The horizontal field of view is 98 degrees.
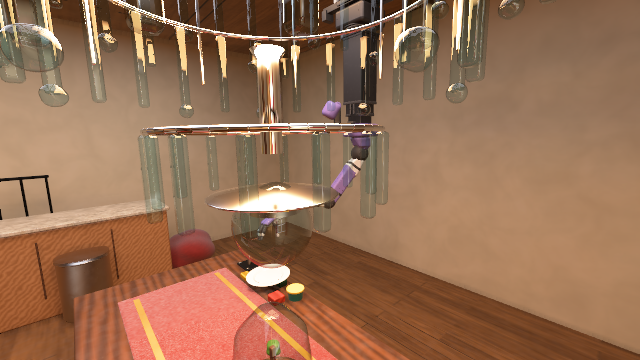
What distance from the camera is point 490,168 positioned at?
2.711 m

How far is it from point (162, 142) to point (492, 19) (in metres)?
4.130

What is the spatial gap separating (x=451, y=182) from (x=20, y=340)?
164.97 inches

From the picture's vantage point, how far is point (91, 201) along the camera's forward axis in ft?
11.481

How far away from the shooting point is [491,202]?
2.739 metres

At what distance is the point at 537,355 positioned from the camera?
6.917ft

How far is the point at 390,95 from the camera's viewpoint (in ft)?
11.315

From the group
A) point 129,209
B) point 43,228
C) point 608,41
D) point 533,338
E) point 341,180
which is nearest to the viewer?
point 341,180

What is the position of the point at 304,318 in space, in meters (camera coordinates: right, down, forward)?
(-0.075, 0.672, 1.366)

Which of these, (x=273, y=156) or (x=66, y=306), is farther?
(x=273, y=156)

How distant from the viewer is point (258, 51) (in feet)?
1.714

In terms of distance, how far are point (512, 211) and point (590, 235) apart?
1.783ft

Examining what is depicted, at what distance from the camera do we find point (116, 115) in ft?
11.726

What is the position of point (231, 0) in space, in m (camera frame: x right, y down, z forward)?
(-0.880, -1.785, 2.800)

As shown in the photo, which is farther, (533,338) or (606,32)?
(533,338)

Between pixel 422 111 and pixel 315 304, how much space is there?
249.9 centimetres

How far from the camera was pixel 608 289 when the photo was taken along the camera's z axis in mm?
2187

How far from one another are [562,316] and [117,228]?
4273 millimetres

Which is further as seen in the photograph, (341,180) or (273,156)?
(273,156)

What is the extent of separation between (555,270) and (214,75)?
15.580ft

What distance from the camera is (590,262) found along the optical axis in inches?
88.50

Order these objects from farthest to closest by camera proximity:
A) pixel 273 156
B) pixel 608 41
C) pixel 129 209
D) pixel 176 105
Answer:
1. pixel 273 156
2. pixel 176 105
3. pixel 129 209
4. pixel 608 41

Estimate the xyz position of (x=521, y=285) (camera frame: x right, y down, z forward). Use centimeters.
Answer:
(188.1, 98.5, 262.9)
